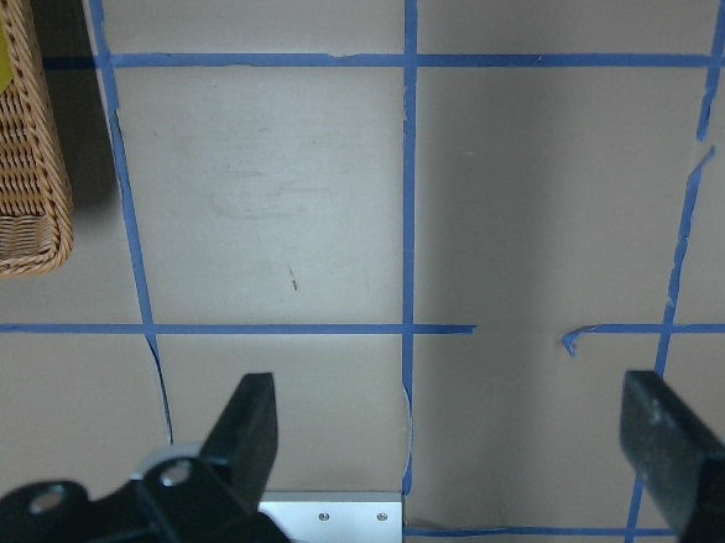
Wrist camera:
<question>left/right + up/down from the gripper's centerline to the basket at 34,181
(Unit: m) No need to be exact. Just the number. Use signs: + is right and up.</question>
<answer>[-0.32, 0.03]</answer>
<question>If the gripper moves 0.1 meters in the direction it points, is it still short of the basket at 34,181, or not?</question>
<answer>Yes</answer>
